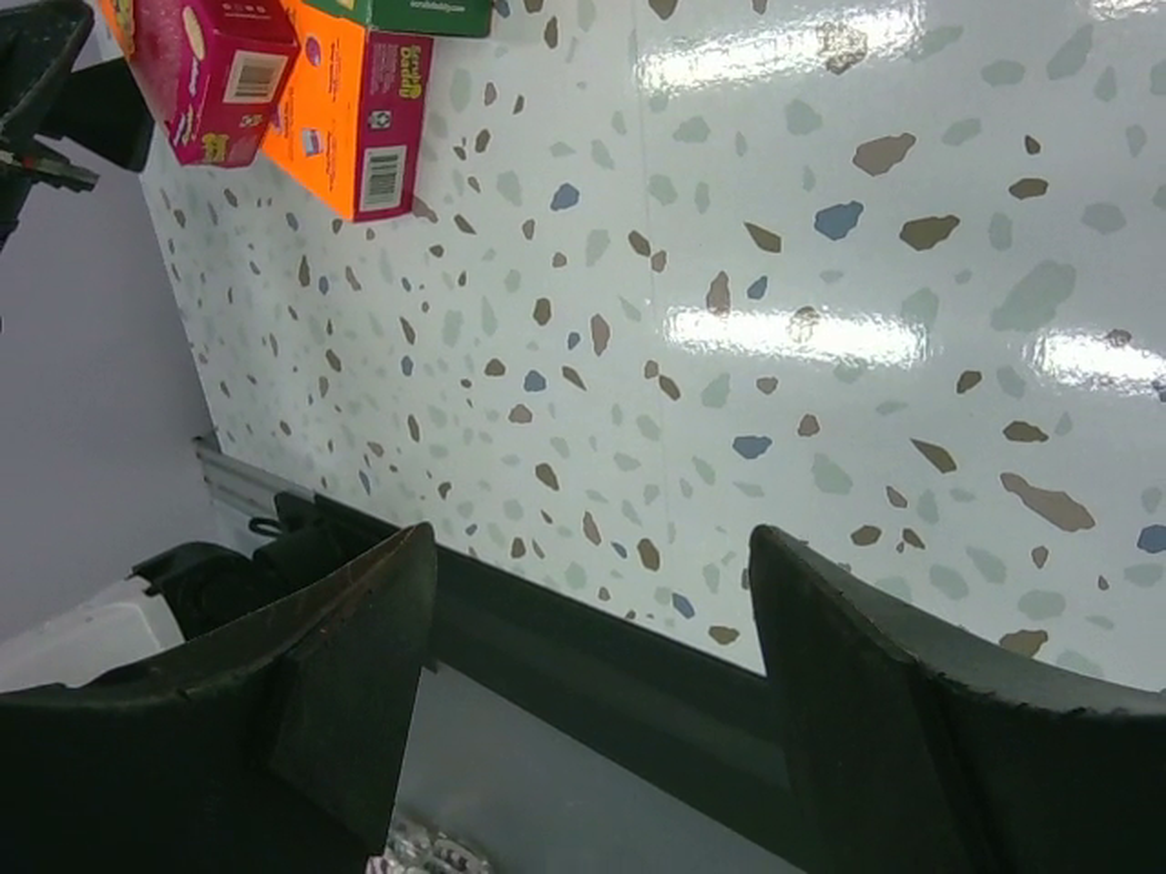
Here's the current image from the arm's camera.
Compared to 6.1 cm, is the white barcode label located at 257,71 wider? No.
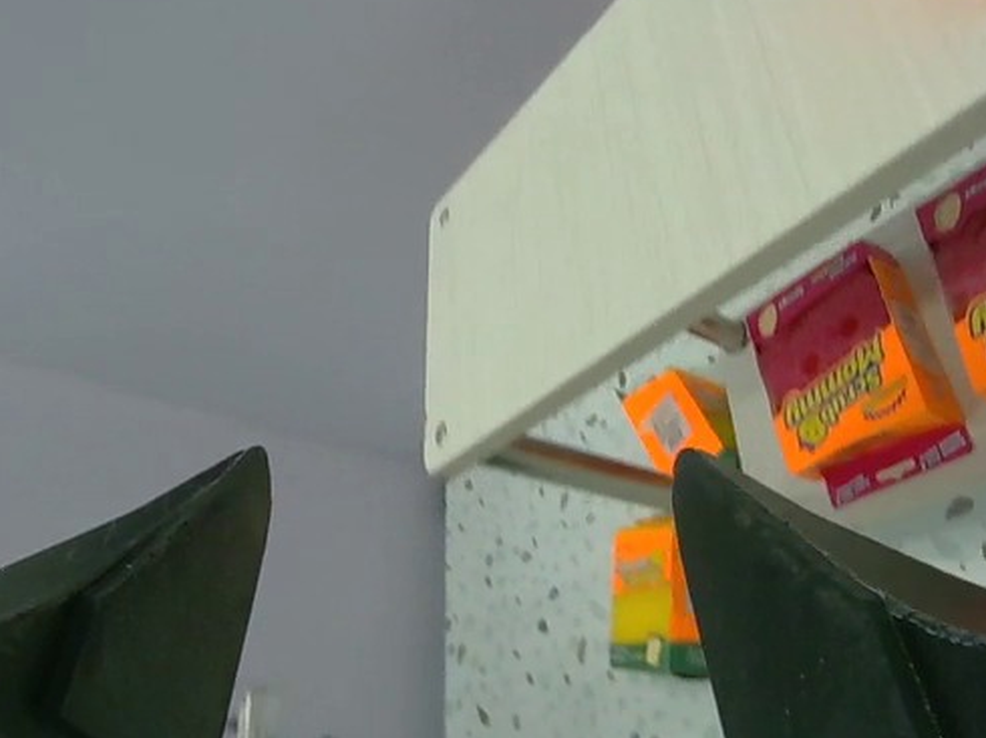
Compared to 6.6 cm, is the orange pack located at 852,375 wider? Yes.
